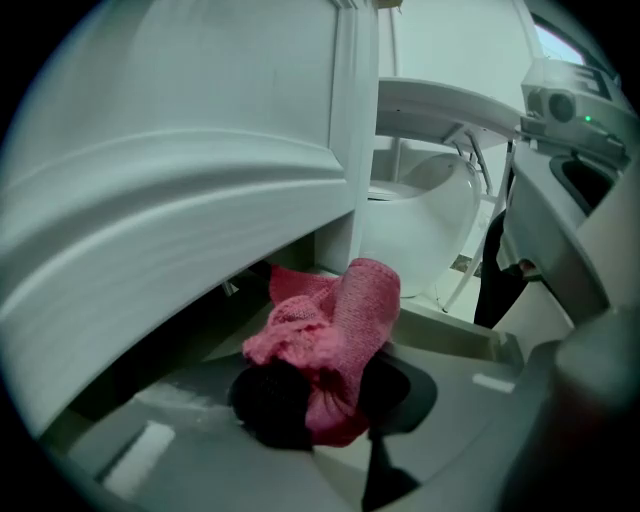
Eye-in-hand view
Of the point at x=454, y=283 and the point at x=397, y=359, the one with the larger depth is the point at x=454, y=283.
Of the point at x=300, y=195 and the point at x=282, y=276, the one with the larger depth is the point at x=282, y=276.
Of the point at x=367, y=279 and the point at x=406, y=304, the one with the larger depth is the point at x=406, y=304.
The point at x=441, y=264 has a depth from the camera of 19.0 inches.
